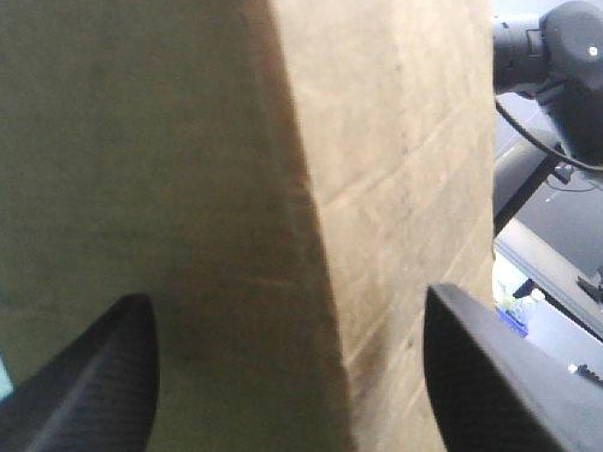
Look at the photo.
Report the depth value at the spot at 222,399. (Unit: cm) 12.4 cm
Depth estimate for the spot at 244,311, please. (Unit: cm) 11.0 cm
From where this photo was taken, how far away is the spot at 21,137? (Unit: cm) 11.5 cm
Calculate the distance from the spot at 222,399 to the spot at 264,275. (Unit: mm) 34 mm
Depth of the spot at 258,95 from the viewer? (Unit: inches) 3.5 in
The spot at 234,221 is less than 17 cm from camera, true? yes
